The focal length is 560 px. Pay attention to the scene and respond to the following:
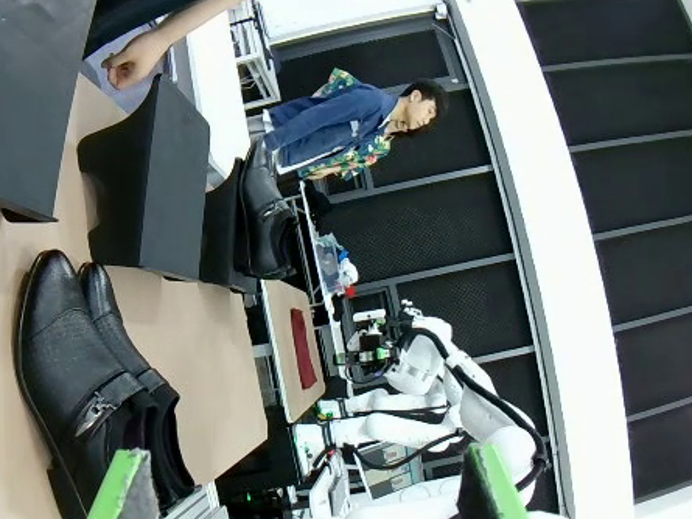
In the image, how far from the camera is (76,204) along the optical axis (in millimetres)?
606

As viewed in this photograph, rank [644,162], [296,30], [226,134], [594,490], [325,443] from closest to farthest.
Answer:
[226,134] → [325,443] → [594,490] → [644,162] → [296,30]

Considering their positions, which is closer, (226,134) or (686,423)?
(226,134)

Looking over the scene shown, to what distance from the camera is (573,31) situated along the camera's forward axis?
5.211 m

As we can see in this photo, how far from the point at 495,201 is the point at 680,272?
76.97 inches

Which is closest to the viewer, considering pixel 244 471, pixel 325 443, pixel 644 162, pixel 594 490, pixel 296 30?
pixel 244 471

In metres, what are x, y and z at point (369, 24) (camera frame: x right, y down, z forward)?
(0.267, -2.482, 5.604)

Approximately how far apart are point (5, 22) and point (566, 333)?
492.8cm

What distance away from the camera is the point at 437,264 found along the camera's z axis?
16.498 ft

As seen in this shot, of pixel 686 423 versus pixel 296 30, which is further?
pixel 296 30

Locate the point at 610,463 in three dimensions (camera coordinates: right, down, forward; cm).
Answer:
(240.4, 178.2, 446.1)

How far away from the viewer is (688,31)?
16.836ft

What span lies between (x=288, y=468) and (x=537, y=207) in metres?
3.650

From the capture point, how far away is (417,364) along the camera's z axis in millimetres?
1369

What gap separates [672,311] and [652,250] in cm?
60.1

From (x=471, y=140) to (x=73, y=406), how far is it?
5.140 meters

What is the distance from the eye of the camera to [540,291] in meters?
4.775

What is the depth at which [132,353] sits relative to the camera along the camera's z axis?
0.532 m

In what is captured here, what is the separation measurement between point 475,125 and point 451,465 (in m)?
3.117

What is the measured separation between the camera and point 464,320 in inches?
194.43

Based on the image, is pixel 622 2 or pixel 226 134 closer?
pixel 226 134

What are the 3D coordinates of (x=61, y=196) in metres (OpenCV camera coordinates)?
(-0.315, -0.075, 0.572)

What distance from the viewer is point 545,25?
5238 millimetres
